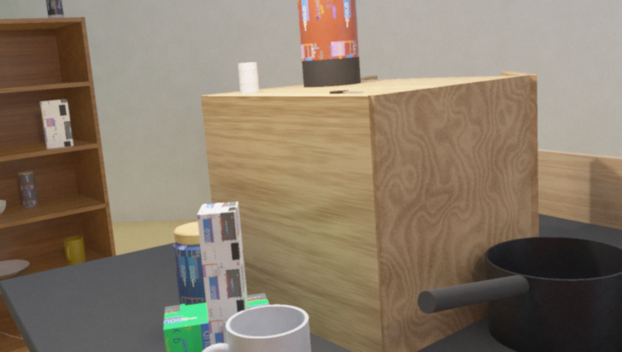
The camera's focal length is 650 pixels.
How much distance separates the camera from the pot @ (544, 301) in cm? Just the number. 71.7
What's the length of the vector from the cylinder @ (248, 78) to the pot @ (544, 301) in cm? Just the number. 49.1
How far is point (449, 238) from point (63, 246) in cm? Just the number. 224.5
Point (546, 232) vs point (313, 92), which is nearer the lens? point (313, 92)
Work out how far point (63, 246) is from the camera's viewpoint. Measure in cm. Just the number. 268.4
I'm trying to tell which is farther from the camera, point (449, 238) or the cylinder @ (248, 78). cylinder @ (248, 78)
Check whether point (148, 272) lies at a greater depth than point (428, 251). yes
